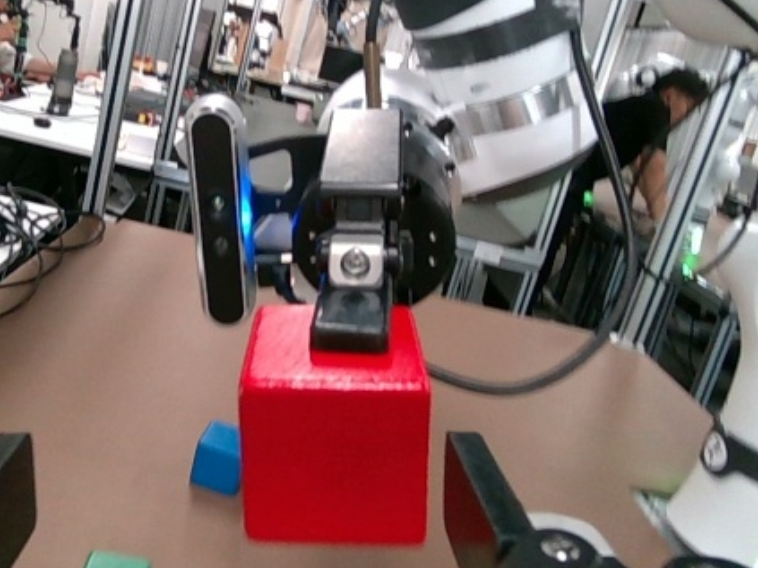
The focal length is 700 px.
How far to the left or right of where the gripper is pointing is the red block (cm)? Digits only. Count right as positive.
+2.6
I need the approach-axis distance from the fingertips to the red block. [cm] Digits only.
5.2
